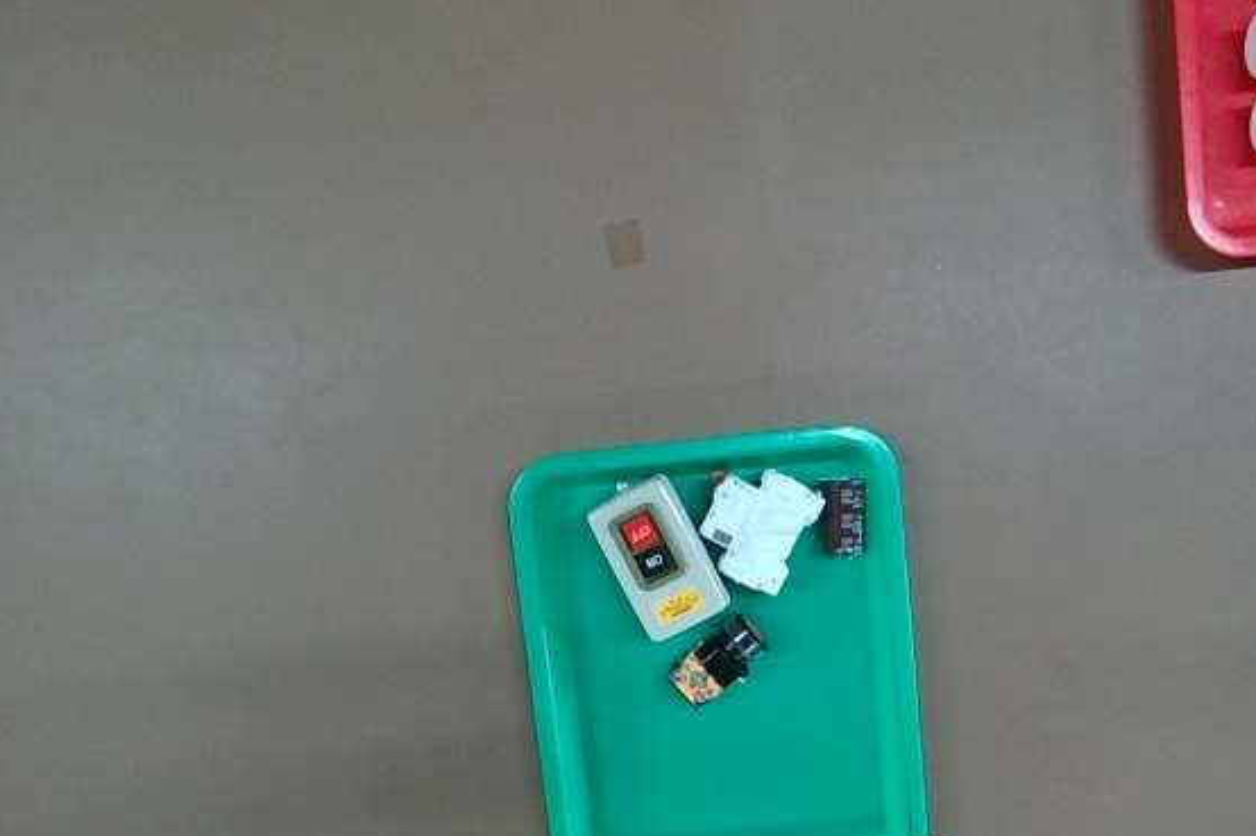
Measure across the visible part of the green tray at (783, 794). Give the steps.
Real size: about 26.3 cm
Opposite edges: (534, 692), (913, 653)
Apparent size = sqrt((913 - 534)^2 + (692 - 653)^2) = 381 px
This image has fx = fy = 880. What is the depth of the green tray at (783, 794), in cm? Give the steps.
Depth = focal length * real size / apparent size = 880 * 26.3 / 381 = 60.7 cm
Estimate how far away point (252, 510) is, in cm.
61.8
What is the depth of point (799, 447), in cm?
59.8
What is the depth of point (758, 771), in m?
0.64
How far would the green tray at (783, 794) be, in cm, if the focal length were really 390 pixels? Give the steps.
Depth = focal length * real size / apparent size = 390 * 26.3 / 381 = 26.9 cm
